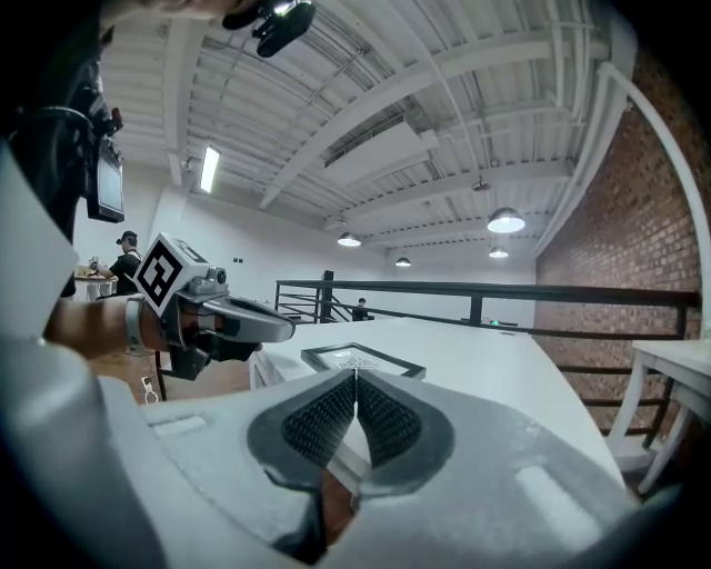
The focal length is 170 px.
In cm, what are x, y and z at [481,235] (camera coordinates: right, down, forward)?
(393.8, -156.3, 450.9)

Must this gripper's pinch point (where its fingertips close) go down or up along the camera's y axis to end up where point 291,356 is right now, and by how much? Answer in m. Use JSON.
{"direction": "down", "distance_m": 0.072}

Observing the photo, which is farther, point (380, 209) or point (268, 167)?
point (380, 209)

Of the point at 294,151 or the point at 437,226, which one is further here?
the point at 437,226

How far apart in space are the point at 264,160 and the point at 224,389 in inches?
134.54

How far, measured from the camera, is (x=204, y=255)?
2.784 meters

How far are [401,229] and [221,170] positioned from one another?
487.4cm

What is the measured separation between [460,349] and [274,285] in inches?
162.77

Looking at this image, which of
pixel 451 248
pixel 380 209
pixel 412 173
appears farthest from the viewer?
pixel 451 248

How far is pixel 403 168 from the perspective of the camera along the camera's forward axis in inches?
82.23

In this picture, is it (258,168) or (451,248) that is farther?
(451,248)

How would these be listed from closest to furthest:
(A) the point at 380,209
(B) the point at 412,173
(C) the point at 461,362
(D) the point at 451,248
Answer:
(C) the point at 461,362 → (B) the point at 412,173 → (A) the point at 380,209 → (D) the point at 451,248

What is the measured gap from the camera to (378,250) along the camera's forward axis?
6161 millimetres

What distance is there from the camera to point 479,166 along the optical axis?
203.6 cm

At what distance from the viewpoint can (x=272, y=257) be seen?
3782 mm

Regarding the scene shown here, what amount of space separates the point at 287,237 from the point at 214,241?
170.0 centimetres

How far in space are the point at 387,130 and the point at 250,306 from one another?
7.335 feet

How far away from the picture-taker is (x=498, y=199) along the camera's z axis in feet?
8.954

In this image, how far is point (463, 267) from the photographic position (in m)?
5.150

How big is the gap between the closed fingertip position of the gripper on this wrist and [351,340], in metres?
0.312

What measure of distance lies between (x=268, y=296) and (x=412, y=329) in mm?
3889

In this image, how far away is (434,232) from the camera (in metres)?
4.421

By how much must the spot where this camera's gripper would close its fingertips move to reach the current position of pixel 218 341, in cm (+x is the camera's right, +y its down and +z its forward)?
(-17.3, 2.2, 6.8)

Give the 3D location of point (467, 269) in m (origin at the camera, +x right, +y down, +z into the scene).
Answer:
(3.713, -0.500, 5.088)

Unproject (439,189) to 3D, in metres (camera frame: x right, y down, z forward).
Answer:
(1.456, -1.686, 2.582)

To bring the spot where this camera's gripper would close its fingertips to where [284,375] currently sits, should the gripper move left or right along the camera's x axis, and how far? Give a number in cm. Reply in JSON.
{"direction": "left", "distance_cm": 9.2}

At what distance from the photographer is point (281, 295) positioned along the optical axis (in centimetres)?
272.5
